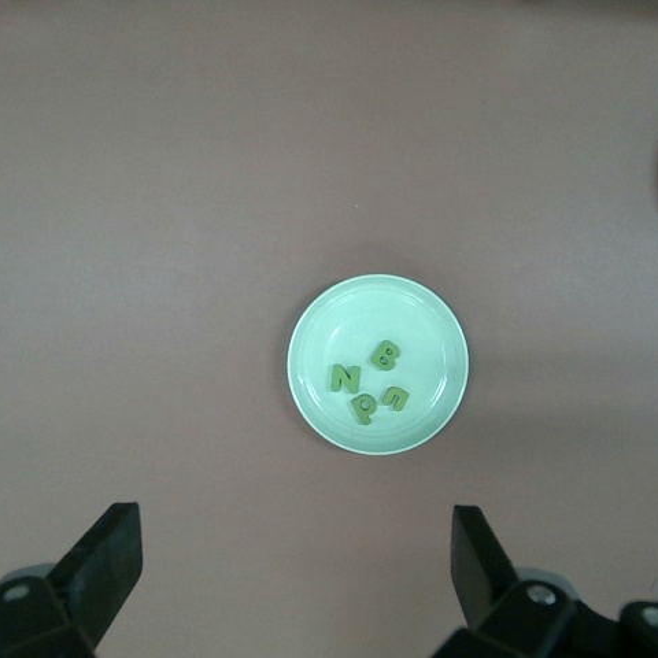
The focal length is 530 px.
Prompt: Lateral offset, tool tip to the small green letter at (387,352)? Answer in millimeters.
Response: right 75

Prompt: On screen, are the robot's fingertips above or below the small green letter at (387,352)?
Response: below

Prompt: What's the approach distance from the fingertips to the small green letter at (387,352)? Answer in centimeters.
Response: 44.0

